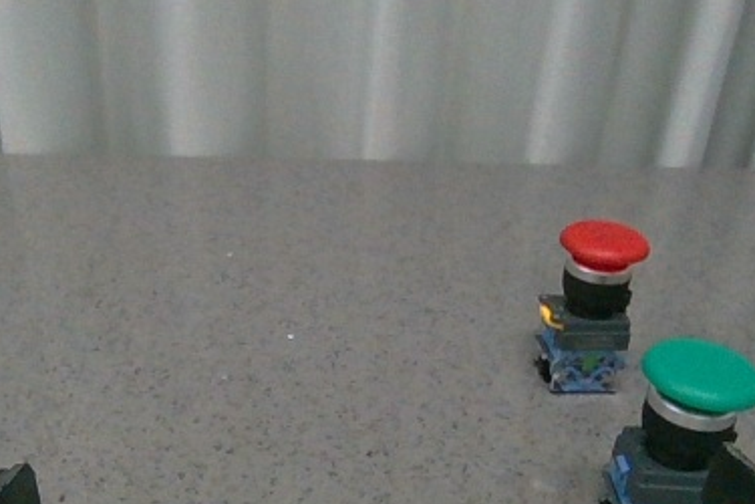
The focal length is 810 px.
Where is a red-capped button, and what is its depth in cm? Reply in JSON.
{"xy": [598, 242], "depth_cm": 35.4}
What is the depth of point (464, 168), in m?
0.673
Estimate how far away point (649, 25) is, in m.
0.639
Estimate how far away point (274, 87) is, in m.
0.669
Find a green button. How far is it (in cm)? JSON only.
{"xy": [697, 373], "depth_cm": 26.2}
